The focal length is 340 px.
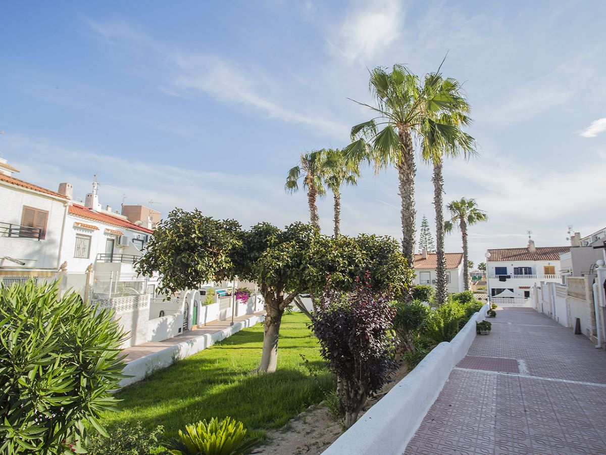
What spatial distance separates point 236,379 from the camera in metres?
9.52

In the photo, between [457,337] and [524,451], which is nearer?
[524,451]

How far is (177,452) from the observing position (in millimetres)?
4272

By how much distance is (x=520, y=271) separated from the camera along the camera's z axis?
46.0m

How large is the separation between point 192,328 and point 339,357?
16.4 meters

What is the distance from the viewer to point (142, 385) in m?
9.44

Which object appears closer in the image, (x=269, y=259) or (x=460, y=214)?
(x=269, y=259)

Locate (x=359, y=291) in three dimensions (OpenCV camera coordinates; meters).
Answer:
(1.04, 1.19, 6.19)

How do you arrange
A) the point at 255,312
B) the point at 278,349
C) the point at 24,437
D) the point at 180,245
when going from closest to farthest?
the point at 24,437 < the point at 180,245 < the point at 278,349 < the point at 255,312

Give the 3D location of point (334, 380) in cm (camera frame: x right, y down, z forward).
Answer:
(79, 377, 831)

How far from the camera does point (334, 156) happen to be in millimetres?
22668

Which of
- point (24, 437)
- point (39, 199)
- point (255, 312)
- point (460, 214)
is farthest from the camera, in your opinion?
point (460, 214)

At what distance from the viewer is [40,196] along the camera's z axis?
65.9ft

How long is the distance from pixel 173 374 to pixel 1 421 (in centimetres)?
721

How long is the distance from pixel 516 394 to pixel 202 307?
1855 cm

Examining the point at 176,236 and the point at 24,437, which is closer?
the point at 24,437

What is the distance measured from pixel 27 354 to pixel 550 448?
604 centimetres

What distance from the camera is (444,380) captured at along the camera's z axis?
6411 millimetres

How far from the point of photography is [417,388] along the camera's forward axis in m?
4.42

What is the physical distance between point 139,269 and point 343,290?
17.6 feet

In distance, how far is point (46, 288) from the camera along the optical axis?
5.00 meters

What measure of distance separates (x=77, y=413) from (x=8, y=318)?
4.36 ft

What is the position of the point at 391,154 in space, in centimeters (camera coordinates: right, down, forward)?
(321, -261, 1209)
